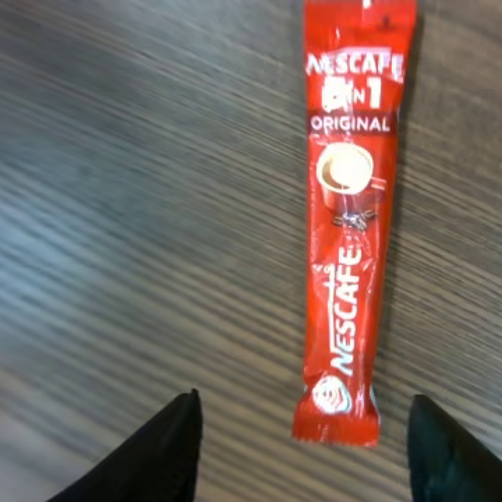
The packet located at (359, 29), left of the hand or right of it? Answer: Right for the packet located at (359, 29).
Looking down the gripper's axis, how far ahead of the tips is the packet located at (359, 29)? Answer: Approximately 8 cm.
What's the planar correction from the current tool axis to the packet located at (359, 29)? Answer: It's 2 cm to the right and 8 cm up.
